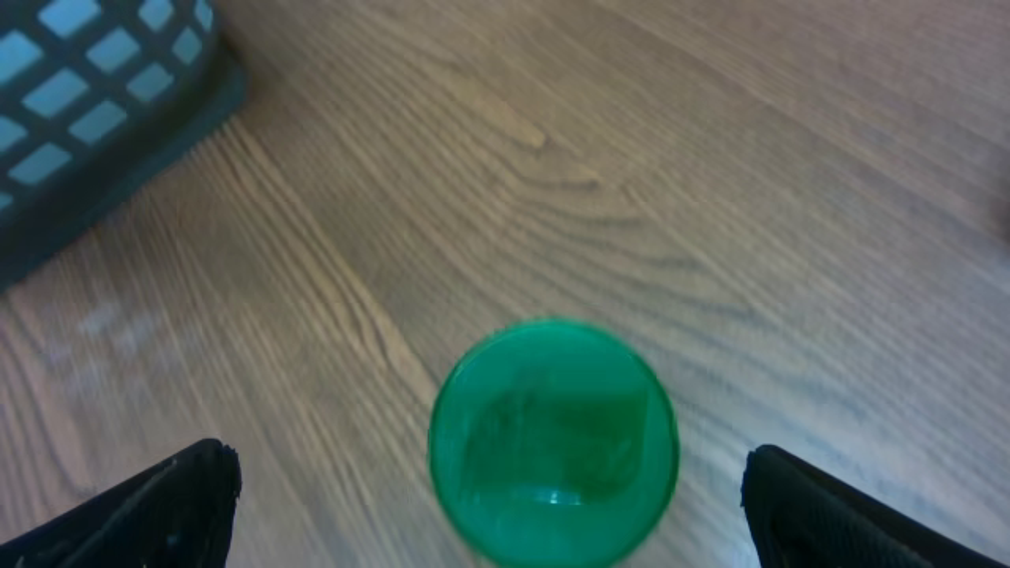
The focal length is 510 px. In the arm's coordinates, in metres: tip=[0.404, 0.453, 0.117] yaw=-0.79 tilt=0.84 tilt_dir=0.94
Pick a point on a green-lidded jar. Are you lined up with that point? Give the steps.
Green-lidded jar: at (556, 444)
Going straight down, the gripper lands at: (526, 477)
Error right in the picture ~ 0.008 m
Error up in the picture ~ 0.008 m
Picture right, in the arm's axes = (cos(yaw), sin(yaw)) = (cos(-0.79), sin(-0.79)) = (0.704, -0.710)
Picture up, in the arm's axes = (-sin(yaw), cos(yaw)) = (0.710, 0.704)
Move = error right * picture right + error up * picture up = 0.008 * (0.704, -0.710) + 0.008 * (0.710, 0.704) = (0.011, 0.000) m
New position = tip + move = (0.404, 0.453) + (0.011, 0.000) = (0.415, 0.453) m
Length of the move = sqrt(0.011**2 + 0.000**2) = 0.011 m
Lined up (within 0.02 m)? 0.011 < 0.02, so yes
